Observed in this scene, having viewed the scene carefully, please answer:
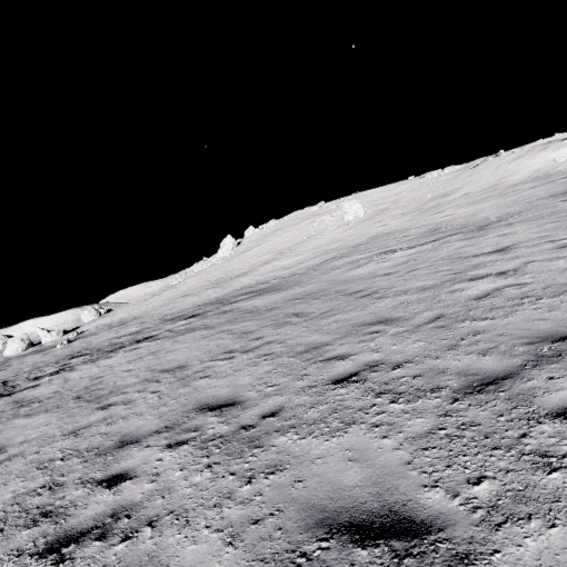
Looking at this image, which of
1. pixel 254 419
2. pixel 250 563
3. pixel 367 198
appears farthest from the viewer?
pixel 367 198

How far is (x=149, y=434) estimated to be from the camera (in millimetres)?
6434

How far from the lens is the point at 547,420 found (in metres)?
3.53

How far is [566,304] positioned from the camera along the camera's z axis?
609 centimetres

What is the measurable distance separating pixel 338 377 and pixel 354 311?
420 centimetres

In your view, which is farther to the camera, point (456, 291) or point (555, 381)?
point (456, 291)

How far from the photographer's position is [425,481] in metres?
3.31

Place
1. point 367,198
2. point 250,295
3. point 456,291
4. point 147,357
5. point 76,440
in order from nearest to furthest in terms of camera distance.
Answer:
point 76,440 → point 456,291 → point 147,357 → point 250,295 → point 367,198

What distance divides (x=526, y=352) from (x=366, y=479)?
3069 millimetres

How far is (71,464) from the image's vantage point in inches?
246

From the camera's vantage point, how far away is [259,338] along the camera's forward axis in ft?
35.0

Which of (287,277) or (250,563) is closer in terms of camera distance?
(250,563)

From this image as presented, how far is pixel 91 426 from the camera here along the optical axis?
783cm

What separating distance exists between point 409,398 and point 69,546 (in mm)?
4238

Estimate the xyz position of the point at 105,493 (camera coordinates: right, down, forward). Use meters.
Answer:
(-2.34, 2.74, 4.98)

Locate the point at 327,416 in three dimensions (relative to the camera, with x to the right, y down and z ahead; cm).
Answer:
(62, 182, 503)

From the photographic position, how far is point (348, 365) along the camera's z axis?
657 centimetres

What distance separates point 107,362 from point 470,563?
14.9 metres

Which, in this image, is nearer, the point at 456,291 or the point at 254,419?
the point at 254,419

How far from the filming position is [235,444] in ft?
16.8

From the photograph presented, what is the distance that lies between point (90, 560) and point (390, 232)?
26.9 metres

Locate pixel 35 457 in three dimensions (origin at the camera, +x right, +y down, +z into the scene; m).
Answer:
(-4.65, 3.24, 7.10)

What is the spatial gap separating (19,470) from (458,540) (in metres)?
7.30
